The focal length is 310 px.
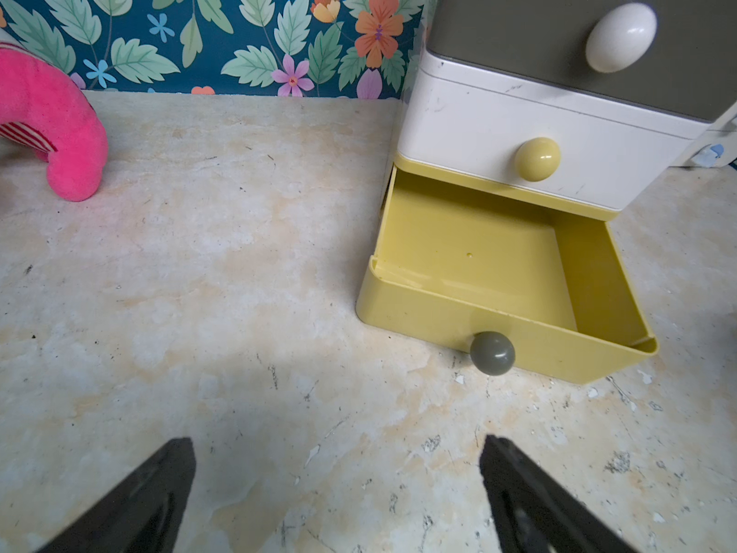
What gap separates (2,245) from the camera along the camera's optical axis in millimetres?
229

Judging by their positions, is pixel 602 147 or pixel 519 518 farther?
pixel 602 147

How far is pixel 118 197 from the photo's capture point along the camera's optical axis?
280 millimetres

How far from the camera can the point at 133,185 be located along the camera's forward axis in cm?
29.2

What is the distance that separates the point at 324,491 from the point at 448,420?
0.096 m

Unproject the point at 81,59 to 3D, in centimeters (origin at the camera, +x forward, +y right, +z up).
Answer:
(37.0, -37.1, 26.3)

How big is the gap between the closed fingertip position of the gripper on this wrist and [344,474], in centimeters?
11.6

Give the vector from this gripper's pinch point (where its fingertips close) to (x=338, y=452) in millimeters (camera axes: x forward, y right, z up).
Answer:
(103, -12, -55)

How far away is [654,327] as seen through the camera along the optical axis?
1.054 ft

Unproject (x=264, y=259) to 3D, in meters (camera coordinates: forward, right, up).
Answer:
(0.272, -0.095, 0.014)

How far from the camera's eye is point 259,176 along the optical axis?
1.097ft

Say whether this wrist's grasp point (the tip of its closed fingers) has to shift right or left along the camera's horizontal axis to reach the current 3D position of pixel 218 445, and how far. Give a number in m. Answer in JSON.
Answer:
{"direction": "left", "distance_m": 0.086}

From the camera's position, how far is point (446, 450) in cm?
21.3

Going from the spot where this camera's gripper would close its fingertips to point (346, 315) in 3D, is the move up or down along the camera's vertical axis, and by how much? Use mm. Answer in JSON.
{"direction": "up", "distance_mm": 20}

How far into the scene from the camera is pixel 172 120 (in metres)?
0.365

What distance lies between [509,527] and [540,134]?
23.3cm

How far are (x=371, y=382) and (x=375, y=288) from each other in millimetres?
66

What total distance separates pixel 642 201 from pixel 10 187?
0.739m

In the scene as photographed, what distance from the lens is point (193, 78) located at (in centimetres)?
41.9

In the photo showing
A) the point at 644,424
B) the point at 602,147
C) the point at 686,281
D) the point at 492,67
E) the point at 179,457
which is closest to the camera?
the point at 179,457

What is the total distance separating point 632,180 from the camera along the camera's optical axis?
0.255m

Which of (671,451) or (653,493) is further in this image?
(671,451)

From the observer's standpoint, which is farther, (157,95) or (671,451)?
(157,95)

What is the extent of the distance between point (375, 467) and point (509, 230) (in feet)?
0.874

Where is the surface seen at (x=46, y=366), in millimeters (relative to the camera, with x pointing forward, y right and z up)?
(187, -214, -56)

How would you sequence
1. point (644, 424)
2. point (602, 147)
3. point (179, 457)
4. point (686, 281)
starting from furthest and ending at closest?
1. point (686, 281)
2. point (644, 424)
3. point (602, 147)
4. point (179, 457)

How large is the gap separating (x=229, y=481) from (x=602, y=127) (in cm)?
32.4
